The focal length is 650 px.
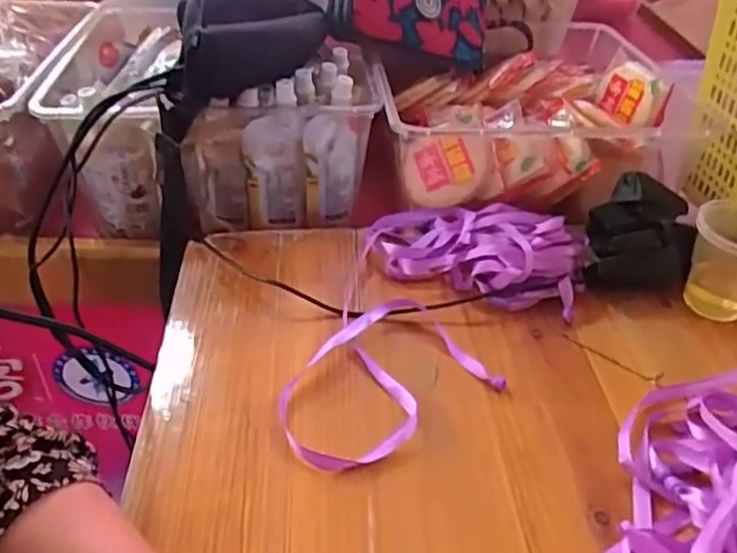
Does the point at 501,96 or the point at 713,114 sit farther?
the point at 501,96

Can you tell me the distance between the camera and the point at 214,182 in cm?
60.8

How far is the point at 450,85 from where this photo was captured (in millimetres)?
737

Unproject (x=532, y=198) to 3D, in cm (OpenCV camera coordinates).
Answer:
(15.5, -7.4, 61.2)

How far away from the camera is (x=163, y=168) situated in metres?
0.598

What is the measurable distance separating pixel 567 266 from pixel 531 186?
11.5cm

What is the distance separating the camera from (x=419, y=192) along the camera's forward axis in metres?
0.608

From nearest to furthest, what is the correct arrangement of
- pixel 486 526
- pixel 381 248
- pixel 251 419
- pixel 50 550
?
pixel 50 550
pixel 486 526
pixel 251 419
pixel 381 248

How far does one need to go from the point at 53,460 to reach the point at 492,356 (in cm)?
28.6

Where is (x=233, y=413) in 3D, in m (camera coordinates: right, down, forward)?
(-0.086, 0.087, 0.417)

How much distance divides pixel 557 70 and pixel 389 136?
9.46 inches

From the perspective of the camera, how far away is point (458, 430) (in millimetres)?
413

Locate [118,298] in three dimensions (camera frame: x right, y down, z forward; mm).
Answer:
(-245, 22, 647)

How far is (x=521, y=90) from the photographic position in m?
0.734

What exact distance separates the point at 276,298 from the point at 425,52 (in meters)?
0.358

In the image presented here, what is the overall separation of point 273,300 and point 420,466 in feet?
0.601

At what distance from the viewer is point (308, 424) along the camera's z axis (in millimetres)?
411

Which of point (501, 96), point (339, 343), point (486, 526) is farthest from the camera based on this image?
point (501, 96)

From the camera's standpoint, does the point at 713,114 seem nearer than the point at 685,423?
No

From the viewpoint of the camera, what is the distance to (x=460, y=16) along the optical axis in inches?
28.82

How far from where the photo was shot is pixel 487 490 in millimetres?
373

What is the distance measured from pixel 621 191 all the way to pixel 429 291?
0.201m

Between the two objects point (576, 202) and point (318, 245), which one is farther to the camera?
point (576, 202)
